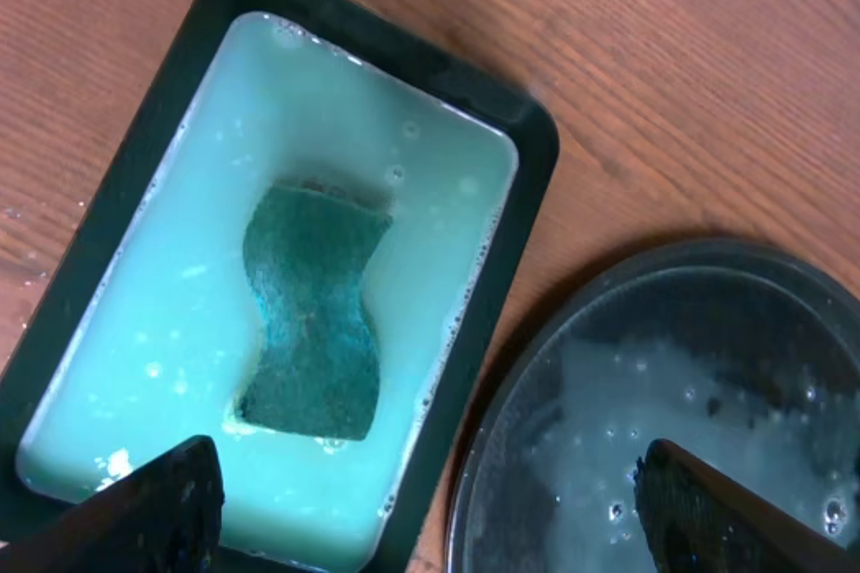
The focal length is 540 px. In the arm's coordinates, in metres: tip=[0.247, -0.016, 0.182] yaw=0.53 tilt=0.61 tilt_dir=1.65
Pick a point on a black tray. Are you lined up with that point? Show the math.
Black tray: at (5, 513)
Going straight down, the gripper lands at: (326, 378)
Offset right in the picture: about -0.128 m
Offset up in the picture: about -0.055 m
Picture right, in the arm's axes = (cos(yaw), sin(yaw)) = (cos(0.53), sin(0.53)) = (0.863, 0.506)
Picture up, in the arm's axes = (-sin(yaw), cos(yaw)) = (-0.506, 0.863)
Move = offset right * picture right + offset up * picture up = -0.128 * (0.863, 0.506) + (-0.055) * (-0.506, 0.863) = (-0.083, -0.112) m
Target = tip + move = (0.247, -0.016) + (-0.083, -0.112) = (0.164, -0.128) m
Distance to move = sqrt((-0.083)^2 + (-0.112)^2) = 0.139 m
Lined up (within 0.02 m)? 0.139 >= 0.02, so no
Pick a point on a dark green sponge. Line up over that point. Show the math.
Dark green sponge: at (315, 233)
Going straight down, the gripper lands at: (326, 378)
Offset right in the picture: about -0.007 m
Offset up in the picture: about 0.067 m
Picture right, in the arm's axes = (cos(yaw), sin(yaw)) = (cos(0.53), sin(0.53)) = (0.863, 0.506)
Picture up, in the arm's axes = (-sin(yaw), cos(yaw)) = (-0.506, 0.863)
Move = offset right * picture right + offset up * picture up = -0.007 * (0.863, 0.506) + 0.067 * (-0.506, 0.863) = (-0.040, 0.054) m
Target = tip + move = (0.247, -0.016) + (-0.040, 0.054) = (0.207, 0.038) m
Distance to move = sqrt((-0.040)^2 + 0.054^2) = 0.067 m
Lined up before moving (within 0.02 m)? 0.067 >= 0.02, so no
